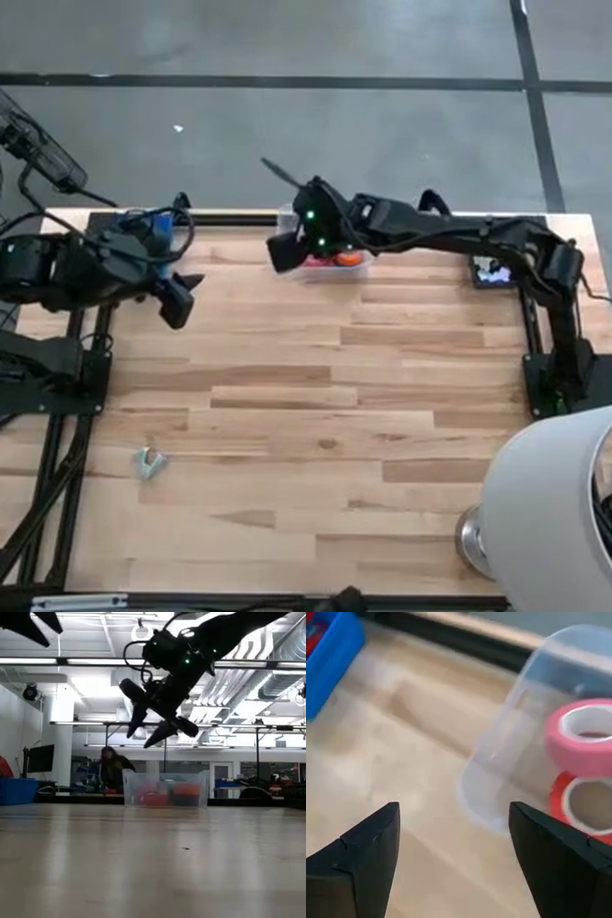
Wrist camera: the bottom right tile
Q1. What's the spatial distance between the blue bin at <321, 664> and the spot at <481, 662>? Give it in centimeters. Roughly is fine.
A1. Around 18 centimeters

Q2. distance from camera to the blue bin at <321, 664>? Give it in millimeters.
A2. Around 306 millimeters

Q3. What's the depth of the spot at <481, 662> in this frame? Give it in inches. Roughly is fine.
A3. Around 11 inches

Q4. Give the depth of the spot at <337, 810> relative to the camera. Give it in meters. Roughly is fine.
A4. Around 0.29 meters

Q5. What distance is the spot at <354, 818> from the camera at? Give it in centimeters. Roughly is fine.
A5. Around 28 centimeters

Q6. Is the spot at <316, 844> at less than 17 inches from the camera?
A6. Yes

